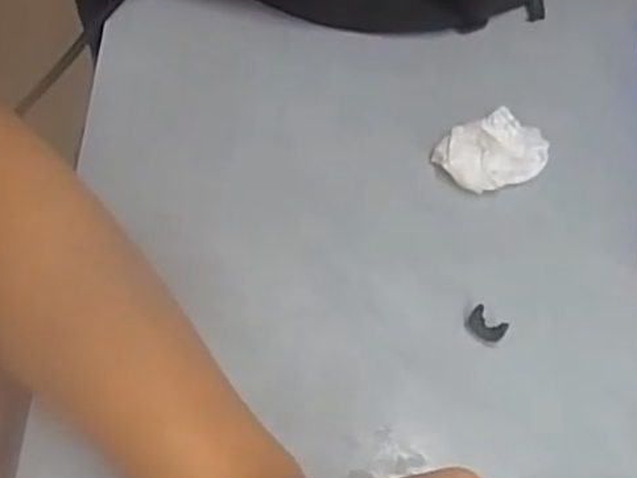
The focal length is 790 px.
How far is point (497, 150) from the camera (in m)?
0.37
